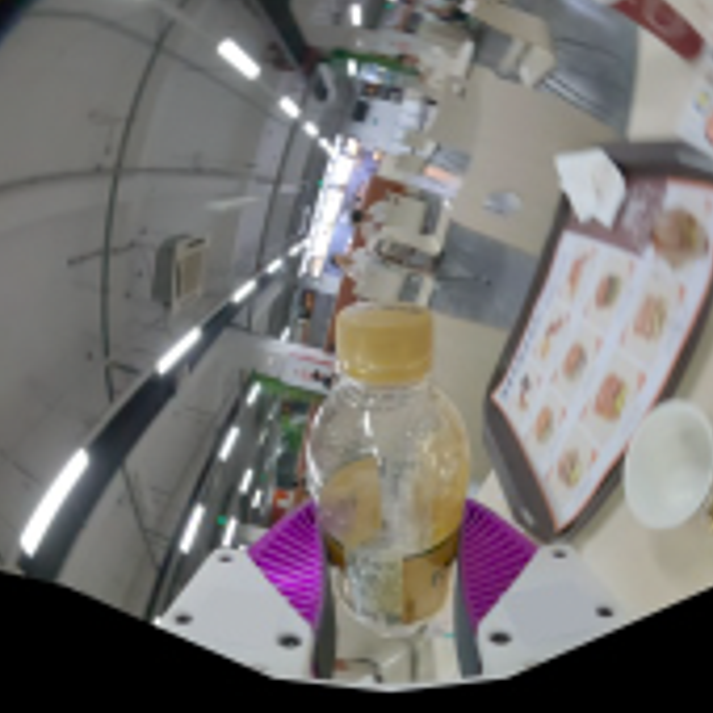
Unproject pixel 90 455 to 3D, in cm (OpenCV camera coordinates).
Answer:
(-221.4, 78.7, 230.1)

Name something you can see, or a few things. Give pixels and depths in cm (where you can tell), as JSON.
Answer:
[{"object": "white cup", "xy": [673, 467], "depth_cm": 16.2}, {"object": "clear plastic bottle", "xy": [387, 459]}, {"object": "brown-rimmed tray", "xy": [702, 178]}]

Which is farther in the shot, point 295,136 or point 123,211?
point 295,136

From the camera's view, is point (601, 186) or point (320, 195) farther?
point (320, 195)

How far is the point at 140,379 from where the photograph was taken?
3160 millimetres

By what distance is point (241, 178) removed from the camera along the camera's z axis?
5200mm

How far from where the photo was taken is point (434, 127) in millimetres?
1337

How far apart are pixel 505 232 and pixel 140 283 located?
4206 millimetres

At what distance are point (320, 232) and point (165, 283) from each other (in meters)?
4.21

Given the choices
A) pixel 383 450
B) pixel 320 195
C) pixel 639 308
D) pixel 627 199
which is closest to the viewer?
pixel 383 450

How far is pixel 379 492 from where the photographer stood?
92mm

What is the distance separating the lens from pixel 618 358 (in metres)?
0.28

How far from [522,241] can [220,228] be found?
5452mm

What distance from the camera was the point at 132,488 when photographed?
3730mm

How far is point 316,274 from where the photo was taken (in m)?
7.55

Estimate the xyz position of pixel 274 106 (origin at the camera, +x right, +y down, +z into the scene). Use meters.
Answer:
(-1.499, -4.202, 5.028)

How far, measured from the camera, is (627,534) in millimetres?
211

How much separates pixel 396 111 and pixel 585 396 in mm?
7543
